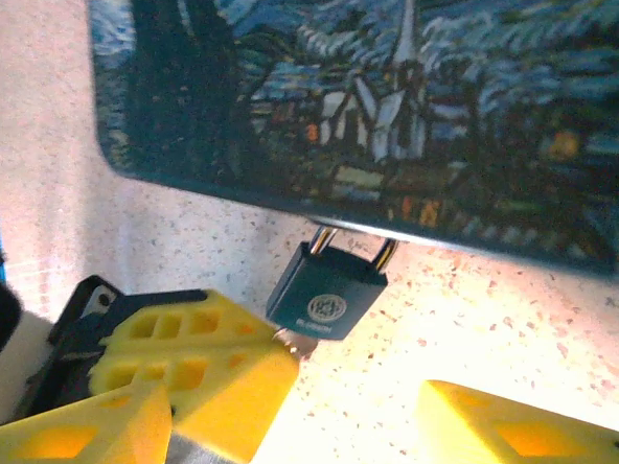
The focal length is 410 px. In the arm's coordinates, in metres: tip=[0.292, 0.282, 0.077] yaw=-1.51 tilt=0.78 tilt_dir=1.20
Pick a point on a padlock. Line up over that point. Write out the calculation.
Padlock: at (329, 286)
Where the gripper would land: (422, 324)
Gap right in the image ~ -0.004 m
Gap up in the image ~ 0.023 m
Image right, in the arm's axes = (cos(yaw), sin(yaw)) = (cos(-1.51), sin(-1.51)) = (0.061, -0.998)
Image up, in the arm's axes = (-sin(yaw), cos(yaw)) = (0.998, 0.061)
Move = gap right * image right + gap up * image up = -0.004 * (0.061, -0.998) + 0.023 * (0.998, 0.061) = (0.023, 0.005) m
New position = tip + move = (0.292, 0.282) + (0.023, 0.005) = (0.315, 0.287) m
Length of the move = sqrt(0.023**2 + 0.005**2) = 0.024 m
Already lined up (within 0.02 m)? 0.024 >= 0.02, so no
